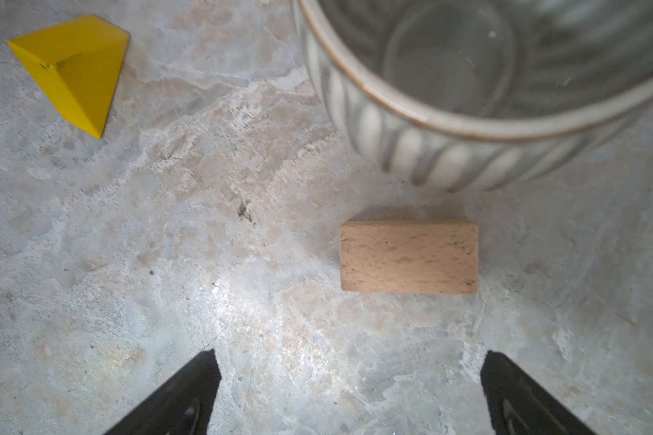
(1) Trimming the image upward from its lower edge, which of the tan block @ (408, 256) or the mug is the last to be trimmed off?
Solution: the mug
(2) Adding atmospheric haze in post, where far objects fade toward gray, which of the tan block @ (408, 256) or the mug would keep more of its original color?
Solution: the mug
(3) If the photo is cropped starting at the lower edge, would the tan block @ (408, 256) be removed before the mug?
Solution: yes
